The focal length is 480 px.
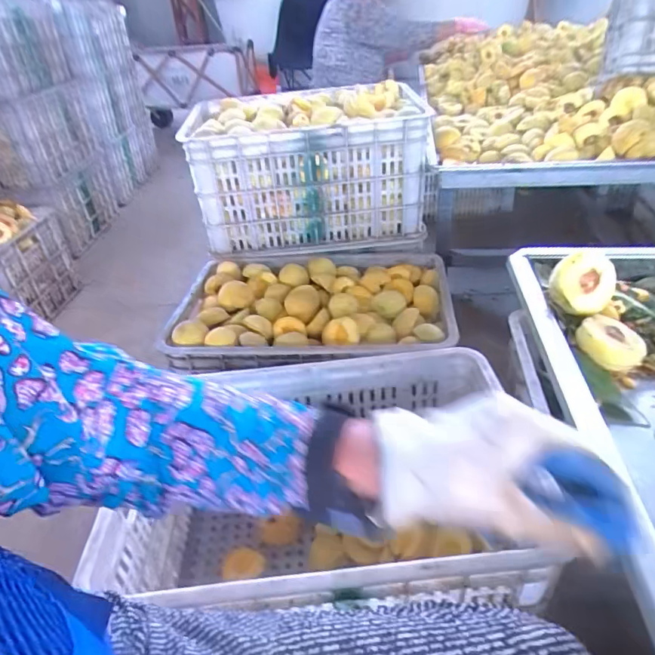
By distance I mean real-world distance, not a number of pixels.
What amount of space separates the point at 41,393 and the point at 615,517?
28.7cm

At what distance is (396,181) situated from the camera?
1064 mm

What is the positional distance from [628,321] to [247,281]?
2.338 ft

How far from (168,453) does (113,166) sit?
2350 millimetres

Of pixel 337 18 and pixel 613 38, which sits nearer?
pixel 613 38

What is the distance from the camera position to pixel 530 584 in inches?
19.72

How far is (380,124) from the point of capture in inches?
39.02

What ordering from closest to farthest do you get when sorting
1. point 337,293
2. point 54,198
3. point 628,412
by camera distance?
point 628,412, point 337,293, point 54,198

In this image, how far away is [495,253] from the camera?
131.9 cm

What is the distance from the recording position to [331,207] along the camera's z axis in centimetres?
108.6

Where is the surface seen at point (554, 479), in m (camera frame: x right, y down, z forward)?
(0.118, 0.079, 0.249)

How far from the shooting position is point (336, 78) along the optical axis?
7.384 ft

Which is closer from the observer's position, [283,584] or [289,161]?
[283,584]

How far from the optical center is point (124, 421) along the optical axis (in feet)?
0.926

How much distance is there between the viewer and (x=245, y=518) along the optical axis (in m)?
0.827

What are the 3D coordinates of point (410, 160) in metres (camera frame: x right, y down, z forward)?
(0.176, -0.357, 1.022)

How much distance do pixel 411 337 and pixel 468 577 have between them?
0.406m

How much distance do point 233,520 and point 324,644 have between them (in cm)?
53.9

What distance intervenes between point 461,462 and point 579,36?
8.056 feet

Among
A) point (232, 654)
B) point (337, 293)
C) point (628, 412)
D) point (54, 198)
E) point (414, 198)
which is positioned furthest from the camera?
point (54, 198)

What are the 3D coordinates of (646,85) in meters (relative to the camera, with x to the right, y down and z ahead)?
(0.736, -0.558, 1.105)

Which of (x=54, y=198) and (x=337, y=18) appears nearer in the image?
(x=54, y=198)

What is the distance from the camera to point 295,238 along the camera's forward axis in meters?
1.129
